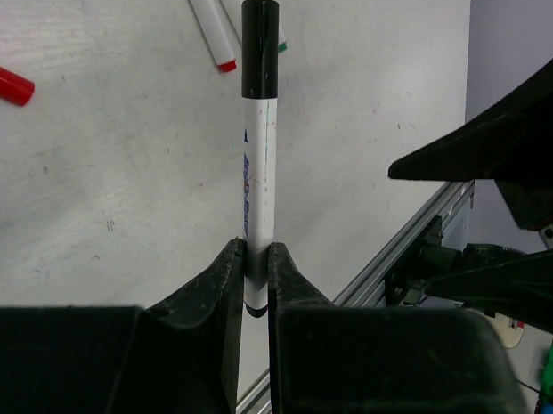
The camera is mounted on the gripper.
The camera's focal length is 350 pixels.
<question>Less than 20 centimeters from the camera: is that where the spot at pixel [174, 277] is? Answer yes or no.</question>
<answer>no</answer>
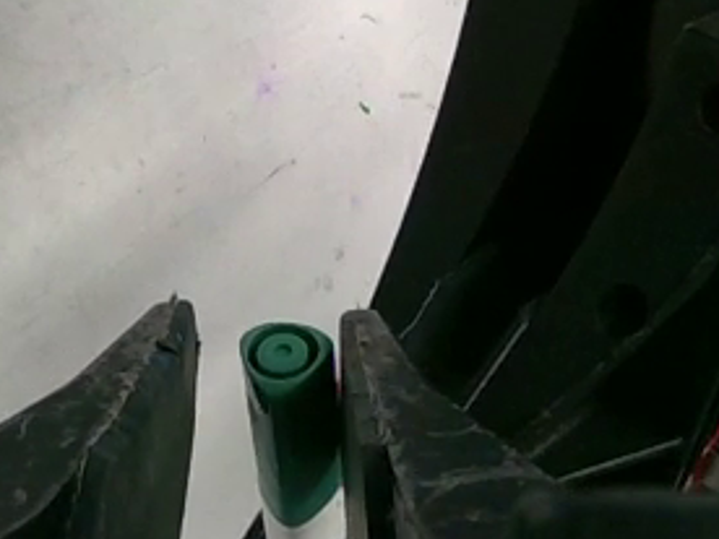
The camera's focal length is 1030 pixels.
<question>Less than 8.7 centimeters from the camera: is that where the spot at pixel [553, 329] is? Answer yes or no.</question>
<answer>no</answer>
